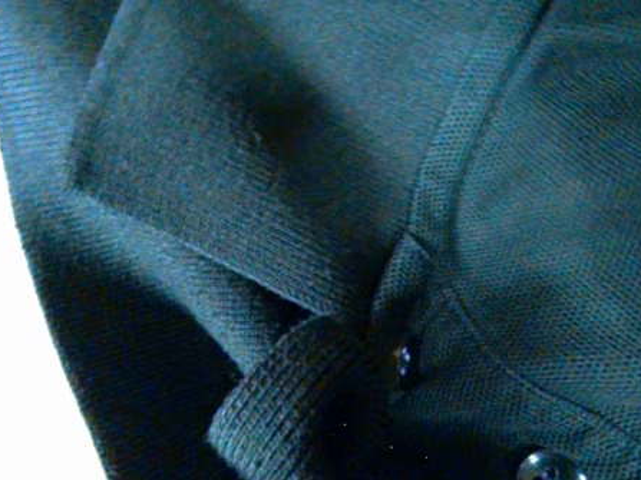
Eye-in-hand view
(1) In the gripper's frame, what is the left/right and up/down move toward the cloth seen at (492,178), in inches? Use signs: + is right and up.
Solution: [1.0, 2.0]
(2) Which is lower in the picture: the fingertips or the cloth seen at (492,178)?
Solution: the fingertips
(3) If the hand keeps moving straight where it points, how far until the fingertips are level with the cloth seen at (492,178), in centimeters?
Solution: 0.9
